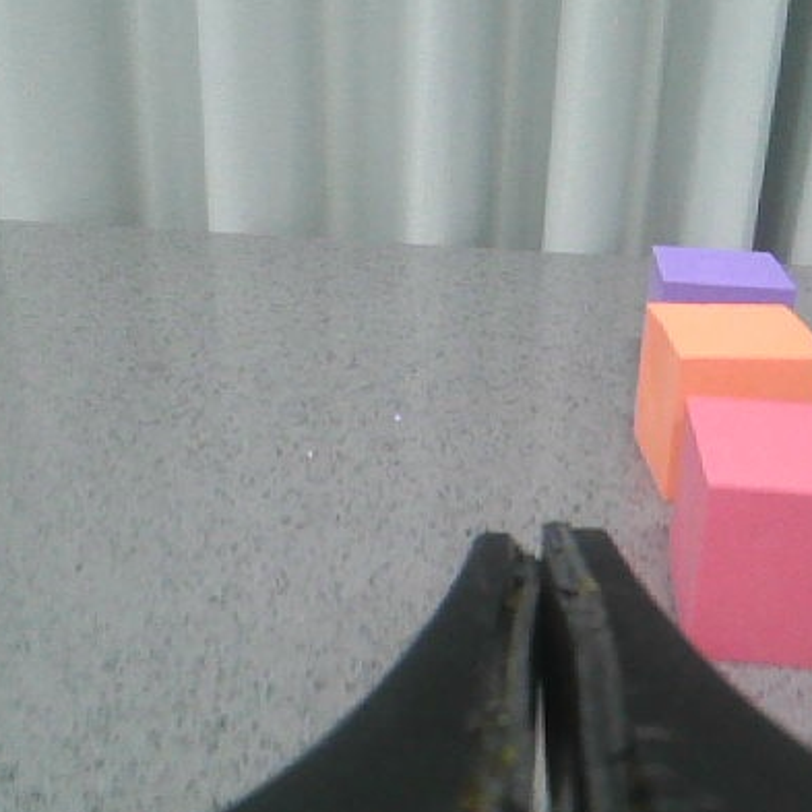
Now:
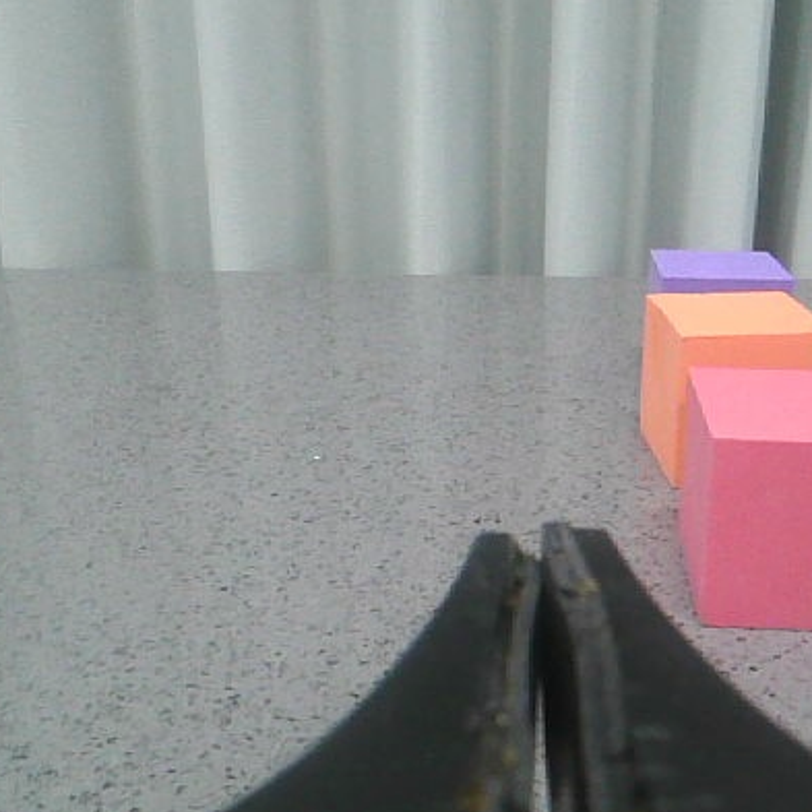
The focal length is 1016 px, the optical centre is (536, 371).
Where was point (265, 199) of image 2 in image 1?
[263, 162]
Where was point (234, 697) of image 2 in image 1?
[222, 719]
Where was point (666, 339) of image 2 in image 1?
[664, 355]
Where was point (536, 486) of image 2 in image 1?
[527, 495]
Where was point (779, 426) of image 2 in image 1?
[775, 469]
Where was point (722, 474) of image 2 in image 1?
[715, 515]
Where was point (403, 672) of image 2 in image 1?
on the gripper
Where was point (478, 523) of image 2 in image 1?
[469, 534]
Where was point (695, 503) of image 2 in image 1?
[686, 532]
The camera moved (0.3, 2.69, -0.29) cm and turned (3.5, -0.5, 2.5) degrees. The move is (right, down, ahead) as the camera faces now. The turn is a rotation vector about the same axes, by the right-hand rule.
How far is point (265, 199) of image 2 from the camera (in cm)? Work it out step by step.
Same point in image 1: (263, 162)
Lens distortion: small
Without the rotation = (263, 162) rotated by (-3.5, 0.5, -2.5) degrees = (268, 238)
Disparity in y = 238 - 199 = 39 px
Pixels from centre = 238 - 371 = -133 px
Depth = (focal length * move down - pixels from centre * move ahead) / disparity = (1016 * 2.69 - (-133) * (-0.29)) / 39 = (2733.04 - 38.57) / 39 = 2694.47 / 39 = 69.1 cm
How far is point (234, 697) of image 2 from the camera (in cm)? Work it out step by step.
Same point in image 1: (222, 719)
Lens distortion: small
Without the rotation = (222, 719) rotated by (-3.5, 0.5, -2.5) degrees = (242, 802)
Disparity in y = 802 - 697 = 105 px
Pixels from centre = 802 - 371 = 431 px
Depth = (focal length * move down - pixels from centre * move ahead) / disparity = (1016 * 2.69 - 431 * (-0.29)) / 105 = (2733.04 - (-124.99)) / 105 = 2858.03 / 105 = 27.2 cm
